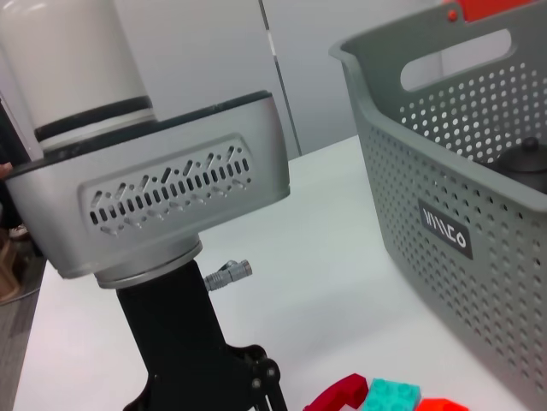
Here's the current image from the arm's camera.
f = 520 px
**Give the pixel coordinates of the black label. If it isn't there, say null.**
444,226

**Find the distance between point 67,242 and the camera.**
20.9 centimetres

